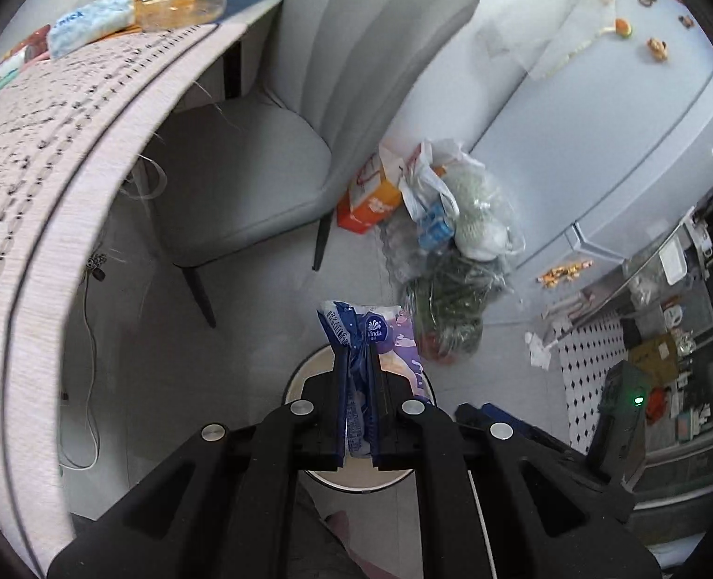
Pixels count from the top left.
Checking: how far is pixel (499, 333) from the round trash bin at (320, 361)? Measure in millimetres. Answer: 939mm
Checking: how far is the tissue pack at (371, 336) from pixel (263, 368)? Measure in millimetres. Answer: 719mm
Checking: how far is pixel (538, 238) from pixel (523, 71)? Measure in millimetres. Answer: 561mm
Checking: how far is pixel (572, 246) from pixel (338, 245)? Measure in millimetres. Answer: 757mm
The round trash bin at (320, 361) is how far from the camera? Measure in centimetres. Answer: 41.8cm
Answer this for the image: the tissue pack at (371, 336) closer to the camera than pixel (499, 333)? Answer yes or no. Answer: Yes
